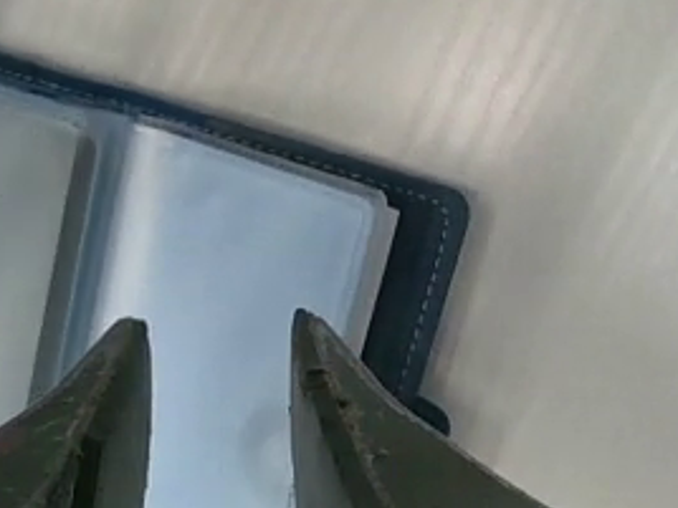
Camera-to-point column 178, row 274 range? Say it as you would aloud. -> twenty centimetres
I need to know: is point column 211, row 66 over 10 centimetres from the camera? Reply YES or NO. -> YES
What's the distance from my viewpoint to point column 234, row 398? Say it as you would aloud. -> twenty centimetres
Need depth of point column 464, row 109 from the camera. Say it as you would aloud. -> nineteen centimetres
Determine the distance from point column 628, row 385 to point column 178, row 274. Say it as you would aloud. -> nine centimetres
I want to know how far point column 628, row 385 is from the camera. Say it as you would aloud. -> nineteen centimetres
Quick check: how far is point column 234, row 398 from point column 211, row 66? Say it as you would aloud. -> seven centimetres
